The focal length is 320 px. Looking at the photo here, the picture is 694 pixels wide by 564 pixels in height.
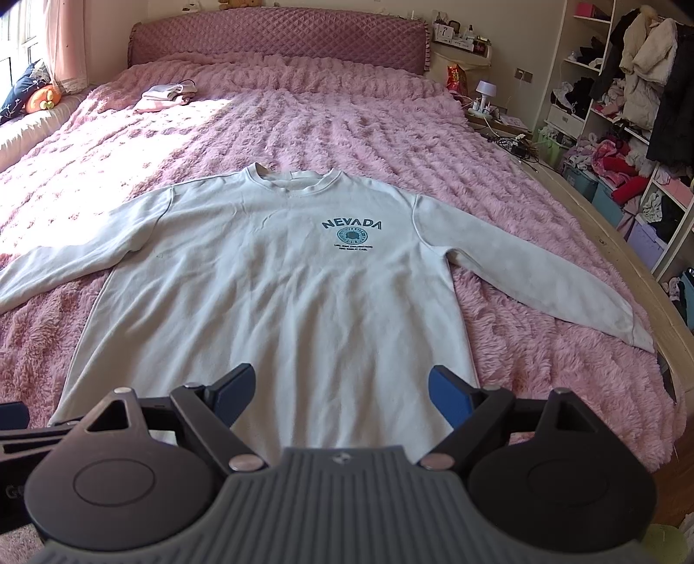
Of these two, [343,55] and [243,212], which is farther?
[343,55]

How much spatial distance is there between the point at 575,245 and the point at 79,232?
37.89 inches

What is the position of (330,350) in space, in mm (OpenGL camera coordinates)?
(-10, -43, -229)

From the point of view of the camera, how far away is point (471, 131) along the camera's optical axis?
1.182m

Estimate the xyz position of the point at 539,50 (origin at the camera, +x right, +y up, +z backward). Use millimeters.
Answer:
(1585, 1948, -1719)

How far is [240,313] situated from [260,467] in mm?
209

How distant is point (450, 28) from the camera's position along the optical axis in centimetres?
156.9

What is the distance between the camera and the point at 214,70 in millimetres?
1411

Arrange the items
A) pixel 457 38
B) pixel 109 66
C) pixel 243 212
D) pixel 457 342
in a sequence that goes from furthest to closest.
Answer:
1. pixel 457 38
2. pixel 109 66
3. pixel 243 212
4. pixel 457 342

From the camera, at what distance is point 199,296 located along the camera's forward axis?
0.868 feet

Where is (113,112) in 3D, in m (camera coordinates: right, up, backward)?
(-1.077, 0.833, -1.053)

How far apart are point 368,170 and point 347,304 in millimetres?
495

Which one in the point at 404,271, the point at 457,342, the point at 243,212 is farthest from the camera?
the point at 243,212

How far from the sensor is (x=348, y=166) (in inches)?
26.85

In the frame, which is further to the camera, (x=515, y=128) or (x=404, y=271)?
(x=515, y=128)

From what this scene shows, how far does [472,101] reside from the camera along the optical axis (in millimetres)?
1383

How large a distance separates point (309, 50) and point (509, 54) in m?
1.561

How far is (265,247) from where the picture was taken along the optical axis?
0.321 meters

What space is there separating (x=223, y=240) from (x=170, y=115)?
1.048 meters

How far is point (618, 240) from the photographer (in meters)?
0.796

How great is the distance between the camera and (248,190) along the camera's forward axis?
0.409 m

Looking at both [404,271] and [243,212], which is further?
[243,212]

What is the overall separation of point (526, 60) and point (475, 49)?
1.984 ft
